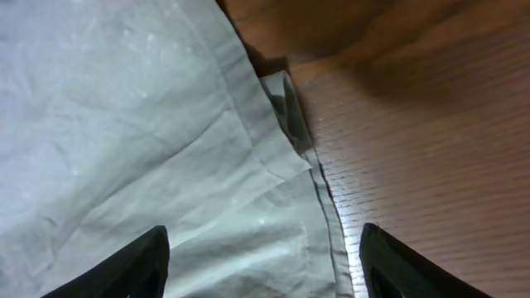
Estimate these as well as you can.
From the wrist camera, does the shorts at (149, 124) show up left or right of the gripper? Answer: Left.
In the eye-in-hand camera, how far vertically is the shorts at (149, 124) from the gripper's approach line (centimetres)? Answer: 1.0 cm up.
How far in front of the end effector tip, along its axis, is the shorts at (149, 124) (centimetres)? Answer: 10.1 cm.
